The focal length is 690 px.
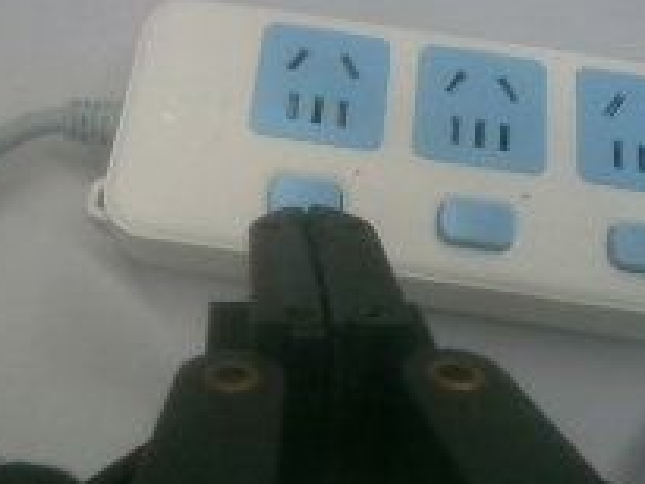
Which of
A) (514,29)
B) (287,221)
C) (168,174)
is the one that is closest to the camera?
(287,221)

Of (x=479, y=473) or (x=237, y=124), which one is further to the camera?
(x=237, y=124)

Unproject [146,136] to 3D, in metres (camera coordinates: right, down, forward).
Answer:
(-0.045, -0.027, 0.169)

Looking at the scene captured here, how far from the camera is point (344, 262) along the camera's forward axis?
9.8cm

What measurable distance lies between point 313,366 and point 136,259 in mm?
107

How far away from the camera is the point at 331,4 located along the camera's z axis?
0.222 m

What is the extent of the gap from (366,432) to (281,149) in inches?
3.98

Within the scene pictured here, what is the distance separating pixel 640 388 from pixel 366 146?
100 mm

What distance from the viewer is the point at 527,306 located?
177mm

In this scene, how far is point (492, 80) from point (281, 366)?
0.128 metres

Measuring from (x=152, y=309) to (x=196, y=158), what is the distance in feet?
0.149

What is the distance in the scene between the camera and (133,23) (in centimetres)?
21.1

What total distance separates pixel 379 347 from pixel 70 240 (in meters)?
0.131

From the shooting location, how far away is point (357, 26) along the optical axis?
187 millimetres

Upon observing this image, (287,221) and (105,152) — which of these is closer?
(287,221)

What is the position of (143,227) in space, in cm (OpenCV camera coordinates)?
(-4.4, -0.3, 16.2)

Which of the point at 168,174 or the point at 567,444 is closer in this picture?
the point at 567,444

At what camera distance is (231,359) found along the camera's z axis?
7.7 cm

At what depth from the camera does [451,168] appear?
0.176 metres

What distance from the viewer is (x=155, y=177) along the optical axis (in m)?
0.166

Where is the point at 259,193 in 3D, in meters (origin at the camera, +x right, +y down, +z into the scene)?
(-0.016, -0.012, 0.168)

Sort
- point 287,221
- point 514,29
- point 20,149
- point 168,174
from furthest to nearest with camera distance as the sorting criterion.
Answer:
1. point 514,29
2. point 20,149
3. point 168,174
4. point 287,221

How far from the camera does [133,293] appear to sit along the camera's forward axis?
0.186m
